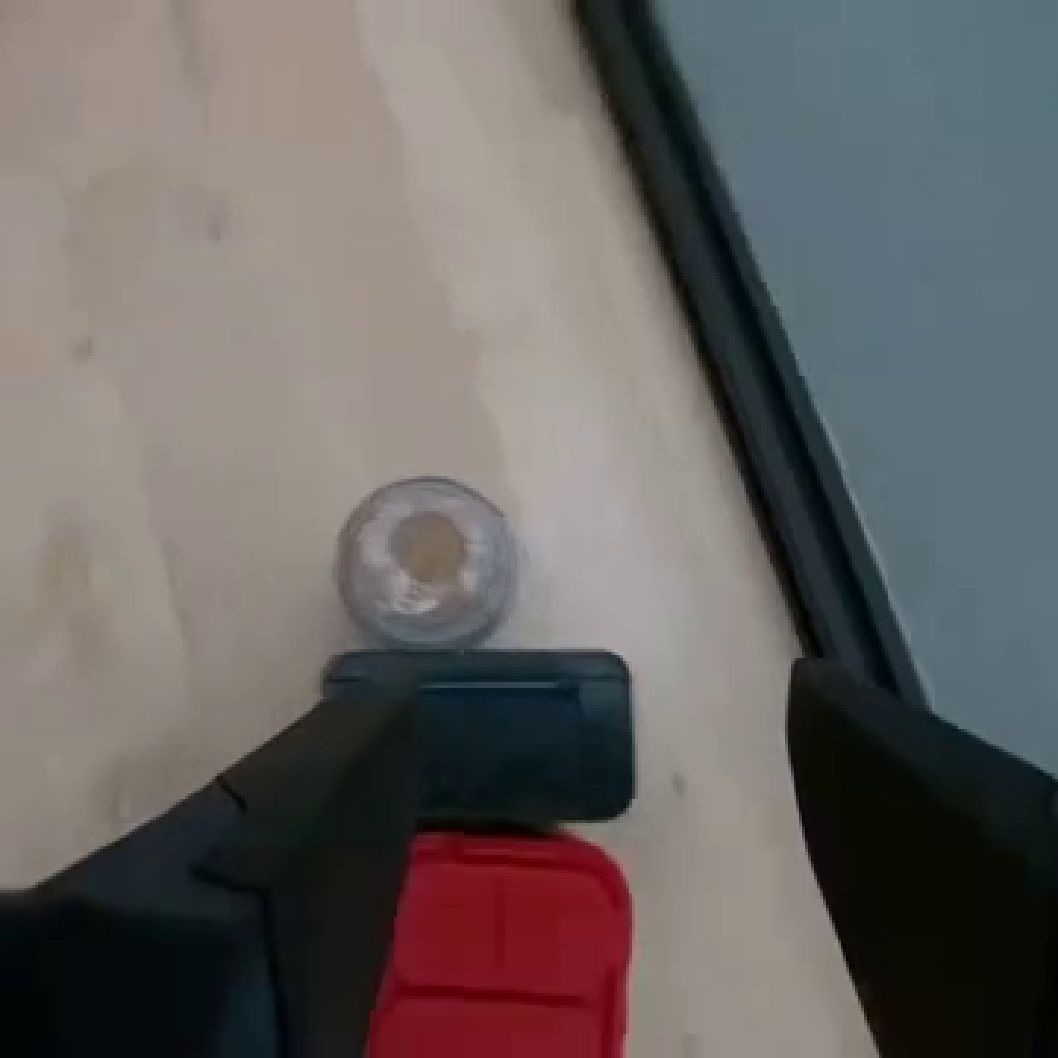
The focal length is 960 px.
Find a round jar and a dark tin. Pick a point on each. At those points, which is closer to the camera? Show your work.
Round jar: pixel (427, 559), depth ≈ 20.4 cm
Dark tin: pixel (489, 733), depth ≈ 17.4 cm
Depths: 17.4 < 20.4
Closer to the camera: dark tin
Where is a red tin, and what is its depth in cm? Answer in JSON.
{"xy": [498, 912], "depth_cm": 16.8}
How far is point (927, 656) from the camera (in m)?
0.259
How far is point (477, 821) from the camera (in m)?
0.174
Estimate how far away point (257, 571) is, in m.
0.259
